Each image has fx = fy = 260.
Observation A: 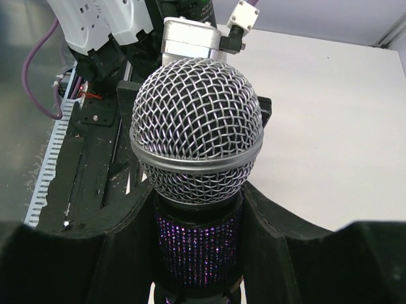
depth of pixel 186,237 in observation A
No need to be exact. 10 cm.
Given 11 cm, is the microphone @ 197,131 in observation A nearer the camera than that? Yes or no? Yes.
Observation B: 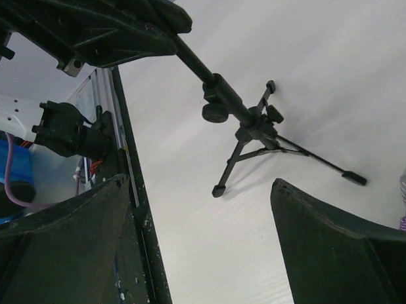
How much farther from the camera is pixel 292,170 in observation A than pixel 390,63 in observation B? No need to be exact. 28 cm.
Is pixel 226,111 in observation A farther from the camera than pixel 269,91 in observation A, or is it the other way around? Pixel 269,91 in observation A.
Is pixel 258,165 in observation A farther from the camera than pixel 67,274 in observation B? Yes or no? Yes.
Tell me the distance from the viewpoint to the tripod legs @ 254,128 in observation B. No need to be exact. 26 cm.
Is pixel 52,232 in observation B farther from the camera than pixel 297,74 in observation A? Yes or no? No.
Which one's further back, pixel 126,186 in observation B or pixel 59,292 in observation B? Pixel 126,186 in observation B.
